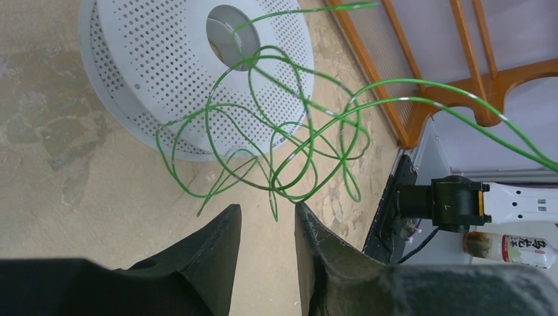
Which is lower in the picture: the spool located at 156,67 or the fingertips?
The fingertips are lower in the picture.
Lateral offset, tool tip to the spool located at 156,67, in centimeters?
Something like 7.6 cm to the left.
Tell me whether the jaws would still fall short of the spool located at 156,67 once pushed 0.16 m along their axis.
no
